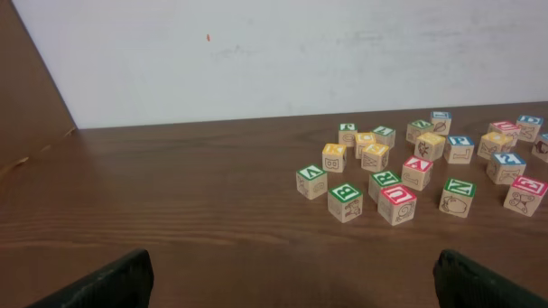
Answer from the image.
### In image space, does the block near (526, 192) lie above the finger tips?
Yes.

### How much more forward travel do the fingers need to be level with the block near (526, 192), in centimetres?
Estimated 19.7 centimetres.

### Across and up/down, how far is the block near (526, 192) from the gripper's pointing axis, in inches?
It's 10.0 inches to the right and 3.7 inches down.

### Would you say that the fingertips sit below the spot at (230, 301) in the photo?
No.

